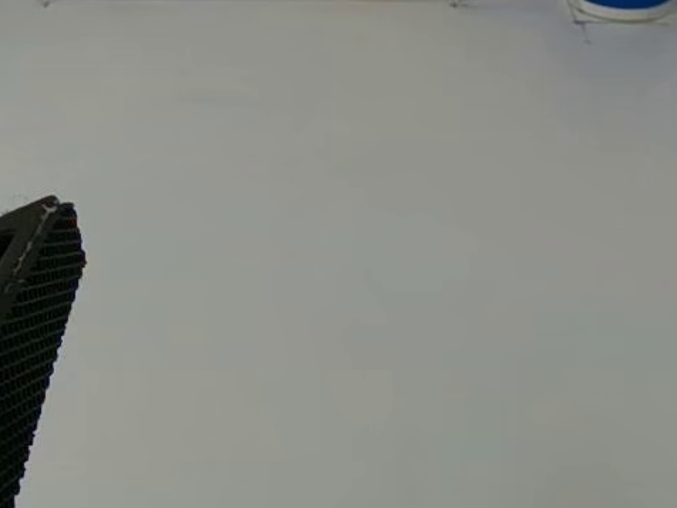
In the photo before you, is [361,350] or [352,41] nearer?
[361,350]

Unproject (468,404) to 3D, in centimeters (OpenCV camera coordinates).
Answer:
(4.0, 4.7, 28.6)

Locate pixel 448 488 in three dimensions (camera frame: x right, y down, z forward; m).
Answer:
(0.031, 0.066, 0.261)

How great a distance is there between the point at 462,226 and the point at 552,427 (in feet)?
0.337

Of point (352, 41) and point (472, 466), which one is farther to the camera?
point (352, 41)

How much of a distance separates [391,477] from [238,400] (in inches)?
2.17

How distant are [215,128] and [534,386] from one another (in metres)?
0.195

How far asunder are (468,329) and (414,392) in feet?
0.115

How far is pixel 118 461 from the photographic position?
0.269 m

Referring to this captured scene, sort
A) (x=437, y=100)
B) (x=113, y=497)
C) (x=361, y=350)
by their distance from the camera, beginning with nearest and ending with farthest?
(x=113, y=497), (x=361, y=350), (x=437, y=100)

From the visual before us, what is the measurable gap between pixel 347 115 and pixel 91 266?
0.467ft

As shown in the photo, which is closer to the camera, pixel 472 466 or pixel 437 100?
pixel 472 466

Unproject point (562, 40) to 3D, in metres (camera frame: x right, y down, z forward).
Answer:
(0.118, -0.112, 0.484)

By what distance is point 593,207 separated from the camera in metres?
0.368

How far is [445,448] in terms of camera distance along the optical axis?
272 mm

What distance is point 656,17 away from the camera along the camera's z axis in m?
0.505

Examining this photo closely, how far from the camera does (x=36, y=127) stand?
41.7 centimetres

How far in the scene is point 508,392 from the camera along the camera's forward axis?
29.1 centimetres

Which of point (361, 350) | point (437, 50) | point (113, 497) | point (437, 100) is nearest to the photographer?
point (113, 497)

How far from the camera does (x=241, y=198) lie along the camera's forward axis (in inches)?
14.66

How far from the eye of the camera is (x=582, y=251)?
1.133 ft

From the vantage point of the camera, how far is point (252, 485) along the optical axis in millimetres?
263

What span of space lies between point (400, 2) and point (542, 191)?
0.192 metres
